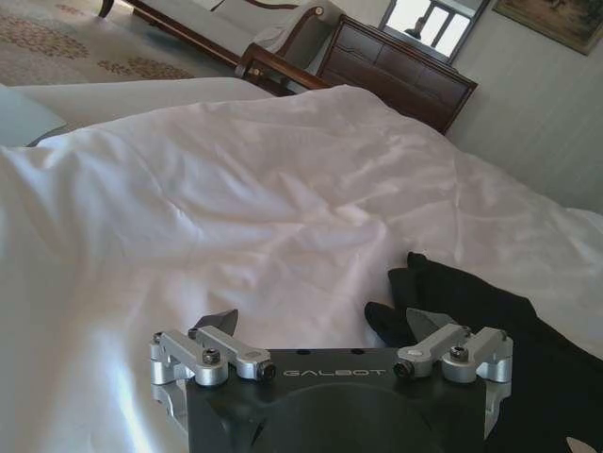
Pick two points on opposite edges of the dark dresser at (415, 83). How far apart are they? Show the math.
True size ≈ 110.6 cm
Edge pixels: (330, 45), (462, 104)
Size in the image = √((462 − 330)² + (104 − 45)²) = 145 px
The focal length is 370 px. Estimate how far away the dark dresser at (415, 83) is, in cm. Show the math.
Depth = focal length × true size / size in the image = 370 × 110.6 / 145 = 282.2 cm
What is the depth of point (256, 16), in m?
3.255
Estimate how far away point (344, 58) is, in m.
2.886
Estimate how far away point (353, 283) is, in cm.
36.9
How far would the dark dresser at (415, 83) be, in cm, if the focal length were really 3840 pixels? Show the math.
Depth = focal length × true size / size in the image = 3840 × 110.6 / 145 = 2929.0 cm
